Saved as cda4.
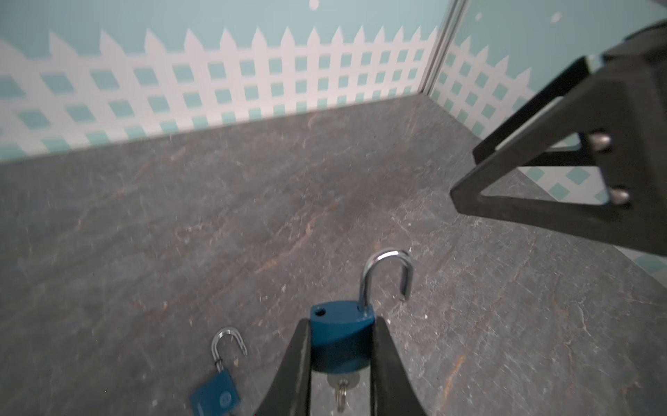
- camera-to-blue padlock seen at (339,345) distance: 8 centimetres
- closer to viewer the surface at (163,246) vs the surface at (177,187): the surface at (163,246)
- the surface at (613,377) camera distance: 30 centimetres
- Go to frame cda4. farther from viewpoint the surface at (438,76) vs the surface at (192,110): the surface at (438,76)
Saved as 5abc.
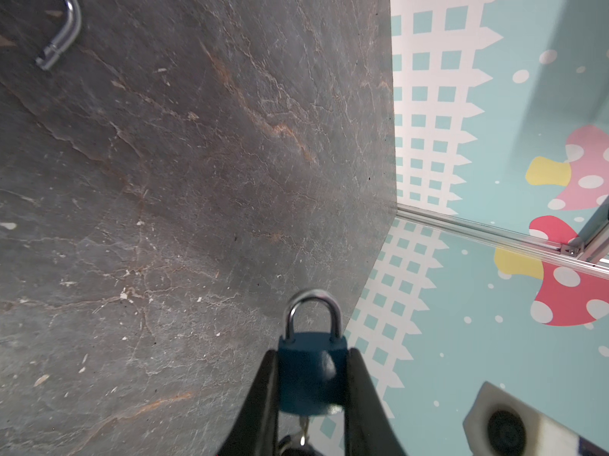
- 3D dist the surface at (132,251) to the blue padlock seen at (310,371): 15 centimetres
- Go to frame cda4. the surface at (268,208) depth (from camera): 39 centimetres
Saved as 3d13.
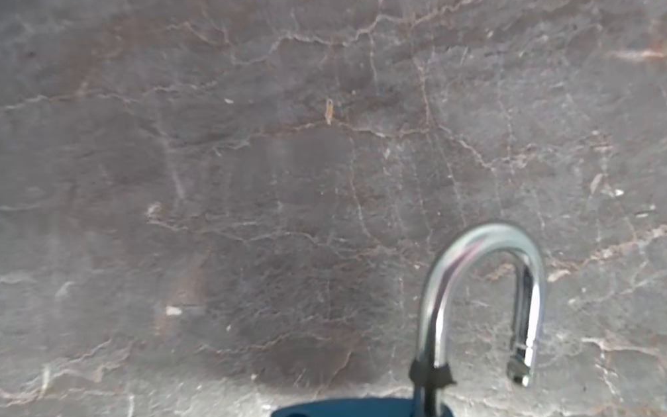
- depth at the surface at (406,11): 13 centimetres
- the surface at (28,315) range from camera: 13 centimetres
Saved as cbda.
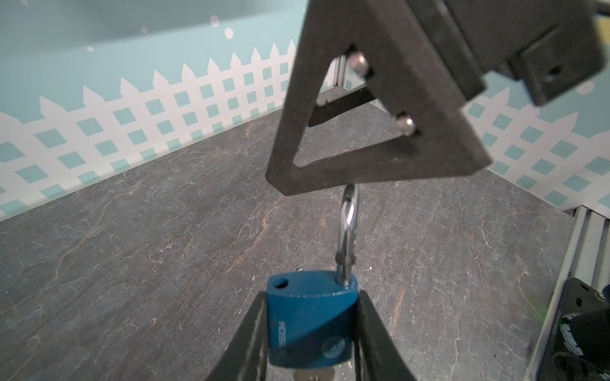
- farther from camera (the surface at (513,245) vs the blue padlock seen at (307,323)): the surface at (513,245)
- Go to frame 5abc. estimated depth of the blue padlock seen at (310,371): 8 centimetres
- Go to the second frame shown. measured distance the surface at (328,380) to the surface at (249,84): 21 centimetres
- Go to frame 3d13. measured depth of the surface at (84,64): 13 centimetres
